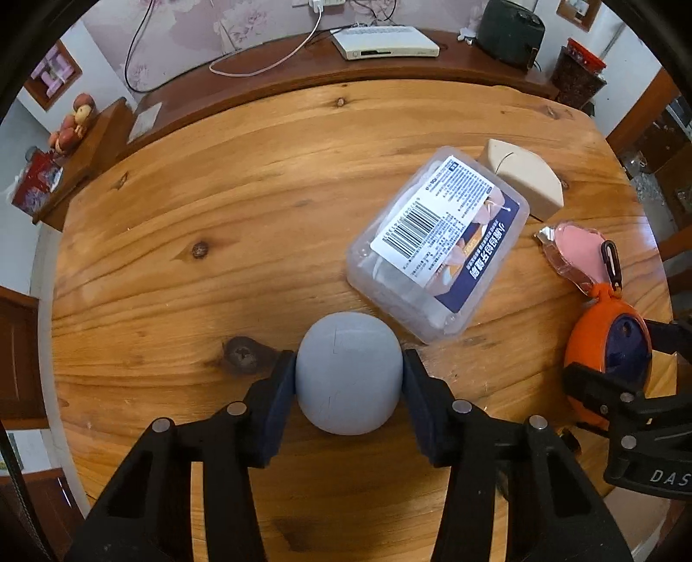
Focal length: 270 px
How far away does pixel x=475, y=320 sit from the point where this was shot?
128 millimeters

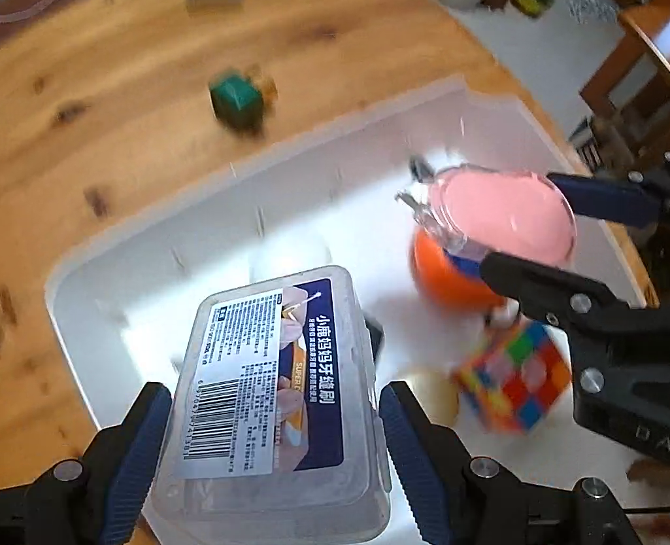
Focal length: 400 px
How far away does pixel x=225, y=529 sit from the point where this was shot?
87 millimeters

